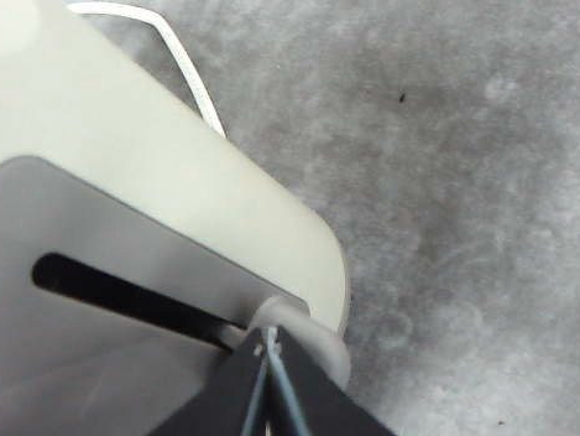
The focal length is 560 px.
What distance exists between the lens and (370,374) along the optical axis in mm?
200

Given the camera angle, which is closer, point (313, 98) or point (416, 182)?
point (416, 182)

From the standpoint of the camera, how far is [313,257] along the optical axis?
6.74 inches

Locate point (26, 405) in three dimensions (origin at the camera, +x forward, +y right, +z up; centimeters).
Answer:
(9.9, -4.8, -3.4)

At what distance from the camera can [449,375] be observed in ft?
0.613

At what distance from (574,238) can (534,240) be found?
0.012 meters

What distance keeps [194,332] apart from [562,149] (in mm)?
142

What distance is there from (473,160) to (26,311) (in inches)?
6.60

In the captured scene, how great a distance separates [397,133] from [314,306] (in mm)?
95

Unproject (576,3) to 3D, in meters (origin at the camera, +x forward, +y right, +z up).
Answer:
(0.215, 0.106, 0.080)

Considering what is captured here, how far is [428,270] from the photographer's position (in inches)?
8.02

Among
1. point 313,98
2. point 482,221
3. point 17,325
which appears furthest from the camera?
point 313,98

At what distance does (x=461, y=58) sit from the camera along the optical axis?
0.230 metres

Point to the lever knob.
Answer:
(312,344)

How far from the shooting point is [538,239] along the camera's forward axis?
0.623 ft

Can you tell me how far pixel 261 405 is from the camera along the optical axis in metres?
0.106

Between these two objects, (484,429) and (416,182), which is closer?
(484,429)

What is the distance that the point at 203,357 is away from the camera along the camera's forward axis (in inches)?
5.22
